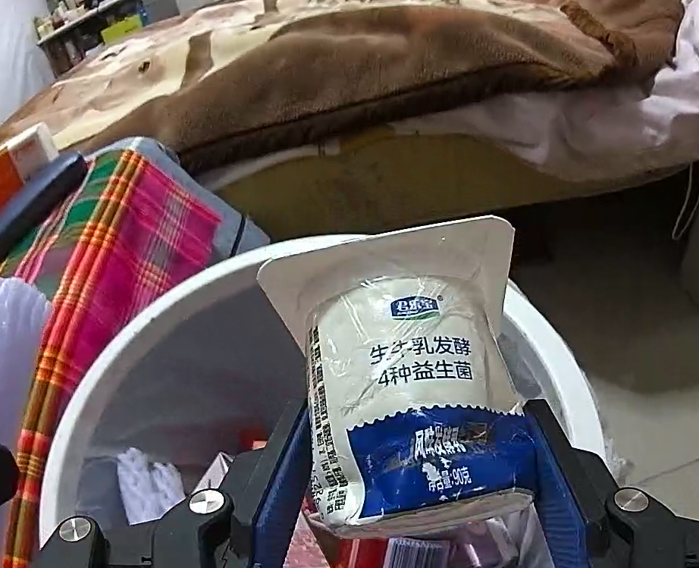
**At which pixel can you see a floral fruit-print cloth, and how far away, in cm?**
not in frame

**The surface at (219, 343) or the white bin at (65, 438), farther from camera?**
the surface at (219, 343)

